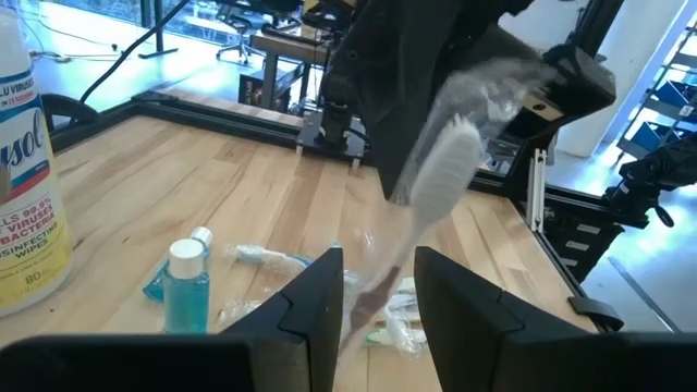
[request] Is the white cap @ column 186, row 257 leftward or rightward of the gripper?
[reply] left
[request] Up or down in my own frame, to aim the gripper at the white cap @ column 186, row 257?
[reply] down
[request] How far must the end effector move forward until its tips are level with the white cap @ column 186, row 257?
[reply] 4.8 in
